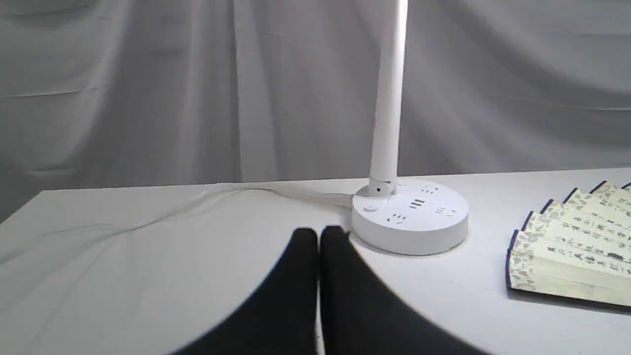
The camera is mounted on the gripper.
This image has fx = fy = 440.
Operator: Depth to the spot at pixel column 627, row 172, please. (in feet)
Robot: 2.3 ft.
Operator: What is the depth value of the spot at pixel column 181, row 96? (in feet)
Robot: 4.7 ft.
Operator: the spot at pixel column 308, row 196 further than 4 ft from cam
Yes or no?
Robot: No.
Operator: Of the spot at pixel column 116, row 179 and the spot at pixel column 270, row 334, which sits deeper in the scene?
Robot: The spot at pixel column 116, row 179.
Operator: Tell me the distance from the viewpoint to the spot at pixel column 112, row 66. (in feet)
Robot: 4.7 ft.
